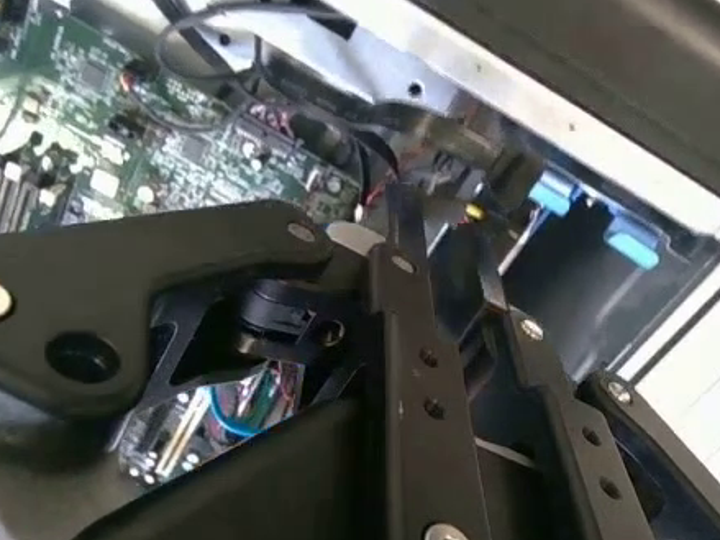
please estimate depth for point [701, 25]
0.149 meters
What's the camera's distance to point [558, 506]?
0.083 meters
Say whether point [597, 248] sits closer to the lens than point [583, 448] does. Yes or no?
No
